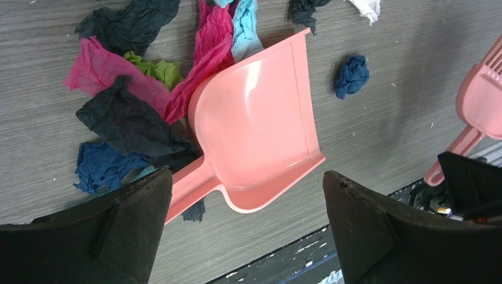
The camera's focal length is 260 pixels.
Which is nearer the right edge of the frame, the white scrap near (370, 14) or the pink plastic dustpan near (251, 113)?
the white scrap
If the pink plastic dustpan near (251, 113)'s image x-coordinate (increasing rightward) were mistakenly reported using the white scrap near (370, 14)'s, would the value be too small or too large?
too large
